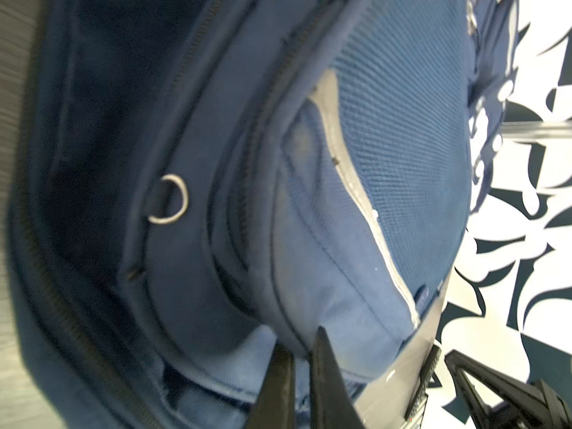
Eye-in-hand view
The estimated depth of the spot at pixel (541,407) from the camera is 20.6 centimetres.
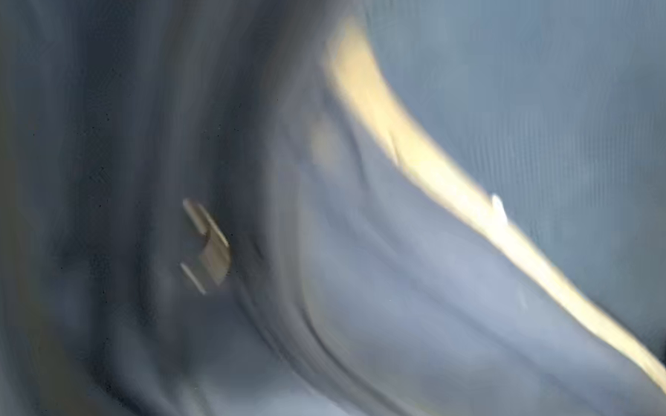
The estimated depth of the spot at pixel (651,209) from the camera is 17.3 centimetres.
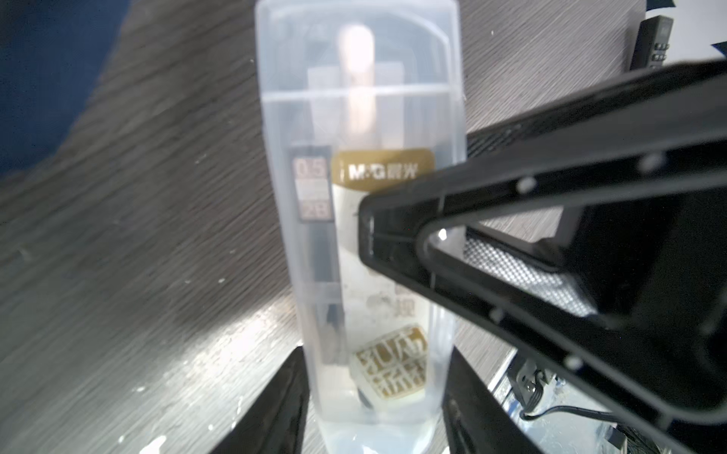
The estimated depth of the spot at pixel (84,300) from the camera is 8.1 centimetres.
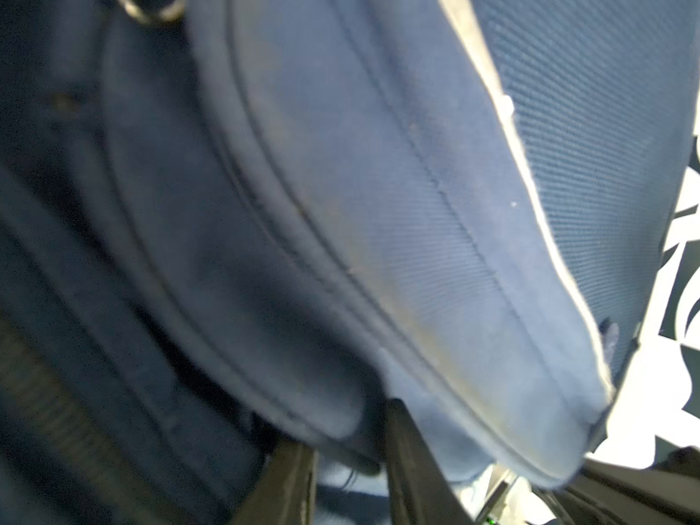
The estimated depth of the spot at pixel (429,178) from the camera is 6.2 centimetres.
